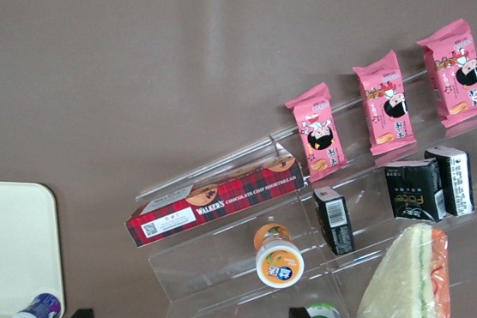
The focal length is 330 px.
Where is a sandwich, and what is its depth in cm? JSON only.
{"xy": [413, 291], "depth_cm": 33.0}
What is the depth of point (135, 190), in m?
0.55
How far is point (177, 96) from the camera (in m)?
0.51
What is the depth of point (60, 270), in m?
0.59
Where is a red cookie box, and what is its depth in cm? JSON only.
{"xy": [212, 207], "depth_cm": 43.1}
